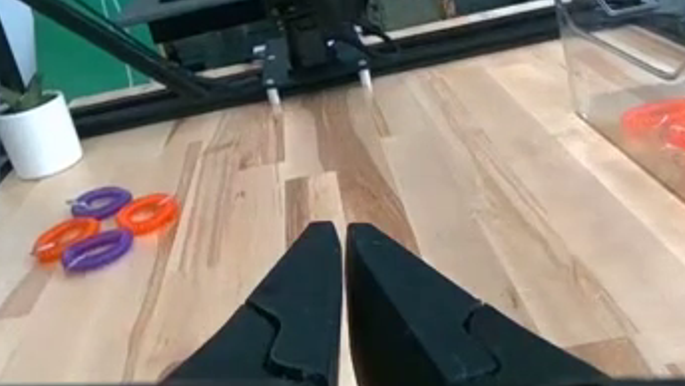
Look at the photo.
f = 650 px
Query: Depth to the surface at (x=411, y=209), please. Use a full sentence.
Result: Looking through the camera, the surface at (x=411, y=209) is about 46.9 centimeters away.
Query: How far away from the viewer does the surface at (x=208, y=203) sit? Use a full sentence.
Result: The z-distance from the camera to the surface at (x=208, y=203) is 53.8 centimeters.
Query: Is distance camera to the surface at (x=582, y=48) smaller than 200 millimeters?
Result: no
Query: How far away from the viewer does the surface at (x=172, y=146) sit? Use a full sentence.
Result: Looking through the camera, the surface at (x=172, y=146) is about 67.7 centimeters away.
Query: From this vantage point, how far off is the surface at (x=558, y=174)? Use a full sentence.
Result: In camera coordinates, the surface at (x=558, y=174) has a depth of 48.0 centimeters.
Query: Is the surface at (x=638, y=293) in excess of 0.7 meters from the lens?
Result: no
